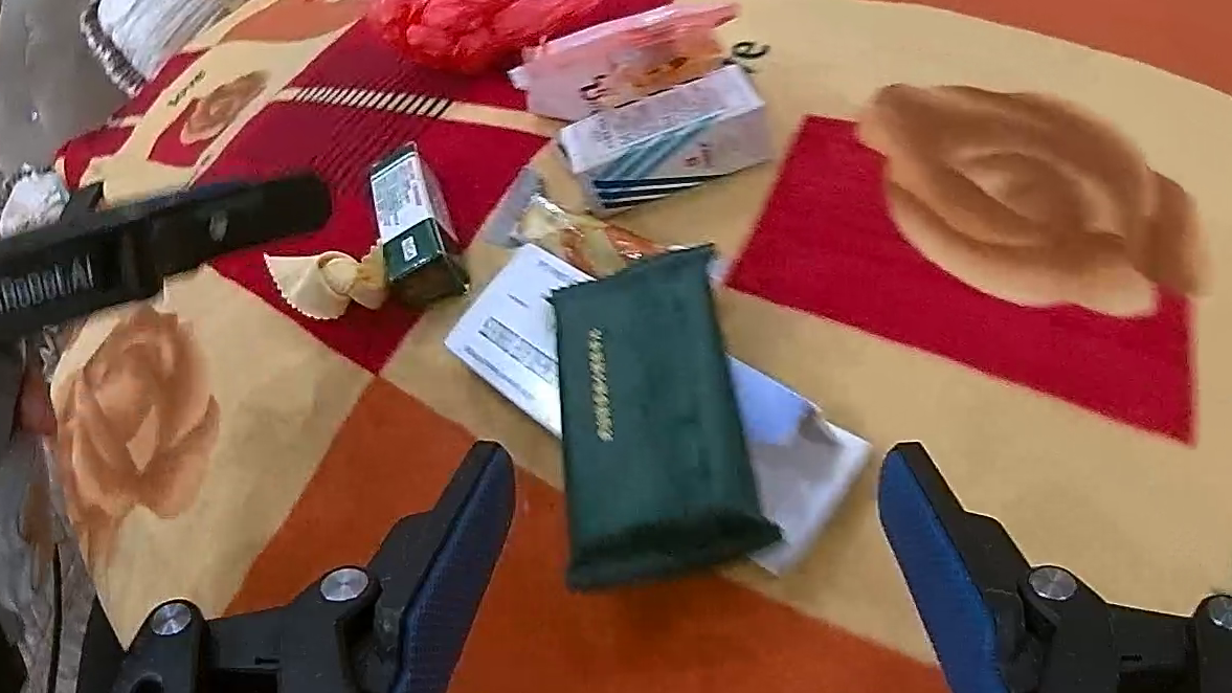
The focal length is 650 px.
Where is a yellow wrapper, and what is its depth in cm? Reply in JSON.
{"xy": [327, 285], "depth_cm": 21.5}
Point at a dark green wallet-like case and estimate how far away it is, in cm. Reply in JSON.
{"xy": [656, 416], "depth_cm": 15.0}
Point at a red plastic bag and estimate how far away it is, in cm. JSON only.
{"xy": [473, 23], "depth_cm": 28.8}
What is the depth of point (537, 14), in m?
0.295
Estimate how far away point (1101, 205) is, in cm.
19.2
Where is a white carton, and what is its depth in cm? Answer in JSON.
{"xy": [672, 143], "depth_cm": 21.2}
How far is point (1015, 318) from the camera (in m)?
0.177
